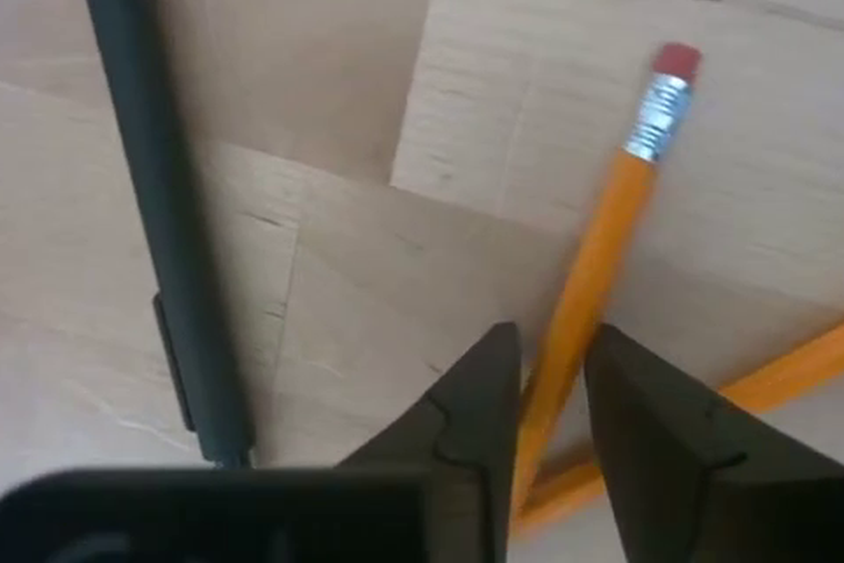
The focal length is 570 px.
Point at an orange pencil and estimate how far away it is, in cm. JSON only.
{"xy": [600, 267], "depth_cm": 9.7}
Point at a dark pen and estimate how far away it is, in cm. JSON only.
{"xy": [155, 213], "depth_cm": 10.3}
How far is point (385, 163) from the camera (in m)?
0.101
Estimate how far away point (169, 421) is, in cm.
11.5
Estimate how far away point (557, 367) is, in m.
0.100
